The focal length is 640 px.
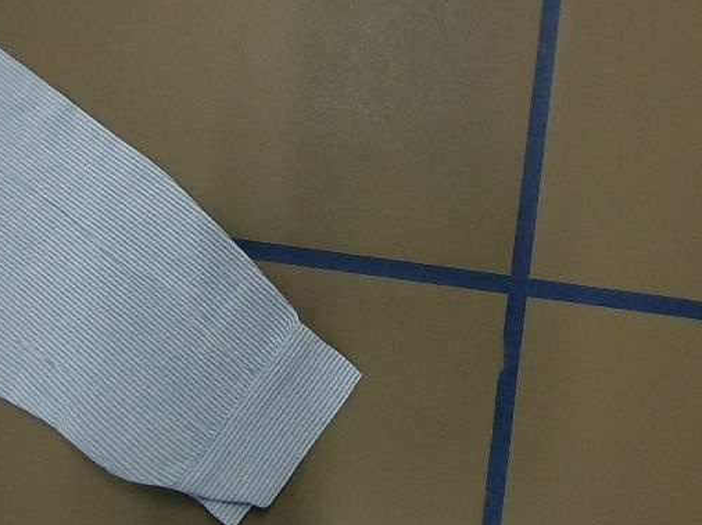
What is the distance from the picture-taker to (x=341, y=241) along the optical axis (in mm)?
349

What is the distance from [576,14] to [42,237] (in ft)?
1.046

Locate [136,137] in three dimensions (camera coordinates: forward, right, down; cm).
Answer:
(35.3, -11.9, -6.9)

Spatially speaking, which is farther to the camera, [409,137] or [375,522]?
[409,137]

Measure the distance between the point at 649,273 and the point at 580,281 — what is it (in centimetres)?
3.7

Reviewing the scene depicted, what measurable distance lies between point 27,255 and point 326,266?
163 millimetres

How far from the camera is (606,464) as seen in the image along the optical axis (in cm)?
33.9

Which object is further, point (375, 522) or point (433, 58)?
point (433, 58)

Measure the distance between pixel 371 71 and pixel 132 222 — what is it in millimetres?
155

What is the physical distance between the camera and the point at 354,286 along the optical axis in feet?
1.139

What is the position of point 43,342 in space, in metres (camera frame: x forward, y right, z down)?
(0.334, -0.164, 0.043)

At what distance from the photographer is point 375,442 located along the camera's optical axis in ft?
1.109

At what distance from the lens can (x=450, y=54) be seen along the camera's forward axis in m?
0.363

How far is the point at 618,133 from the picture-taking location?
1.181 feet

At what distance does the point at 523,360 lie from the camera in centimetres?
34.4

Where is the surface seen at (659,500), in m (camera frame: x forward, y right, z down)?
(0.338, 0.160, 0.124)

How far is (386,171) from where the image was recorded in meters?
0.354

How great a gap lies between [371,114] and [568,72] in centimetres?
11.1

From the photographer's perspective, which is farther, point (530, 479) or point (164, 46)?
point (164, 46)

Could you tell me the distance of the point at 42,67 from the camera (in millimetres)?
356

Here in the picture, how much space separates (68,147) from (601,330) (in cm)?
30.5
